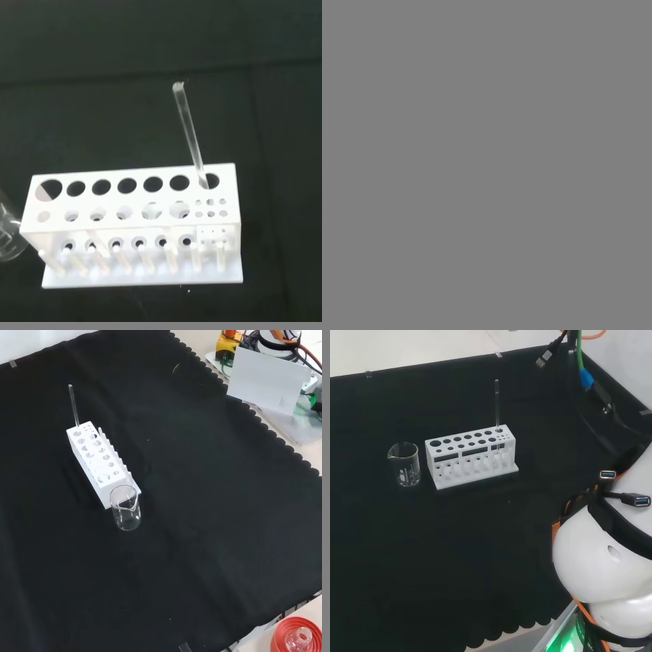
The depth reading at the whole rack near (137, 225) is 40.9 cm.
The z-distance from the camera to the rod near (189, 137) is 34.3 cm.
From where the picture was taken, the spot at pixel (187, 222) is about 40.1 cm away.
